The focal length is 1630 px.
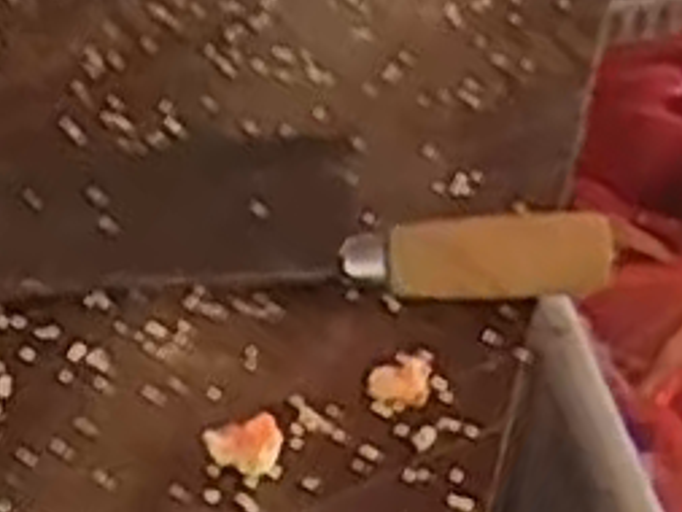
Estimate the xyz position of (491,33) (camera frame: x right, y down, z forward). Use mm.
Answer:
(68, -98, 734)

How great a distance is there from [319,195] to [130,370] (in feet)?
0.342

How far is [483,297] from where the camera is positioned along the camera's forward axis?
0.619 meters

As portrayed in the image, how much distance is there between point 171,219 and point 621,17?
1.541 ft

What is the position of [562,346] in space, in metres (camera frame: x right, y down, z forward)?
(0.098, 0.040, 0.718)

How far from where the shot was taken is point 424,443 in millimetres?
583

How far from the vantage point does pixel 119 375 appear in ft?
1.975

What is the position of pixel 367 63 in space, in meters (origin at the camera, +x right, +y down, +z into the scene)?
(0.013, -0.083, 0.719)

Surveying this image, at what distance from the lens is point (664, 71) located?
887 millimetres

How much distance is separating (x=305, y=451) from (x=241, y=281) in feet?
0.254

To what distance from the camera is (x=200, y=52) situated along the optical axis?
0.719 metres

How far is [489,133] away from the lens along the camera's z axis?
68.2cm

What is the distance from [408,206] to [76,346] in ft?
0.472

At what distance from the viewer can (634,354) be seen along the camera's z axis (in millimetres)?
736

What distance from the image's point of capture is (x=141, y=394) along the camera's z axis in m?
0.596

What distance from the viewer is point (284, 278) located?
0.618 meters

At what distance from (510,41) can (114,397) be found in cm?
25.2
